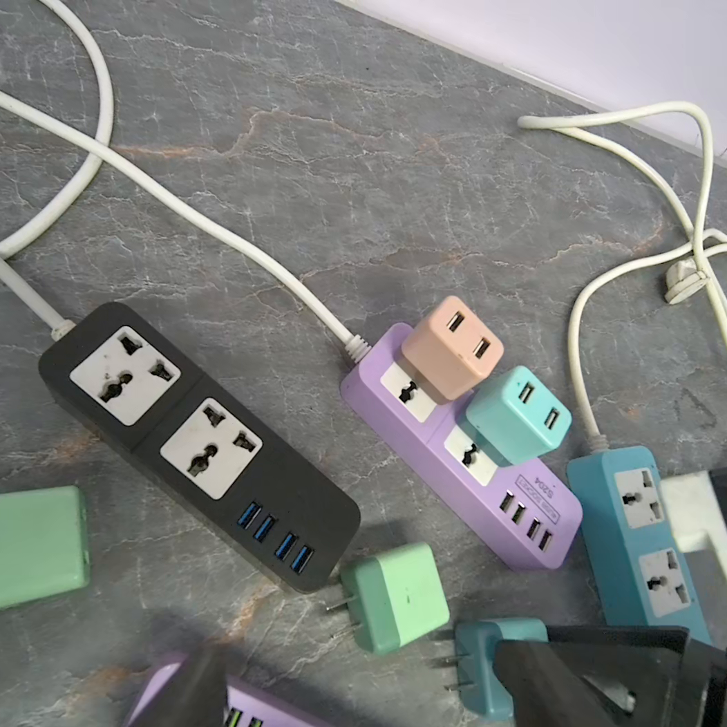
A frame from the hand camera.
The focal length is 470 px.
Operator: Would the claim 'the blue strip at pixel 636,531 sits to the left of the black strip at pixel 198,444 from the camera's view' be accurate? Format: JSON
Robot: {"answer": "no"}
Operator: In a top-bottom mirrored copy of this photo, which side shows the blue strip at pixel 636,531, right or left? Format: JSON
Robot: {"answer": "right"}
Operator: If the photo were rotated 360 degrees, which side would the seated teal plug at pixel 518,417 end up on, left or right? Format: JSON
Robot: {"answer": "right"}
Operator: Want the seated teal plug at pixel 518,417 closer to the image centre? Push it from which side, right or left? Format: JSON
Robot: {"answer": "right"}
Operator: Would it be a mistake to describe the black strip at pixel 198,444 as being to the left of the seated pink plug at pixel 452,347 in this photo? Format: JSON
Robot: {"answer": "no"}
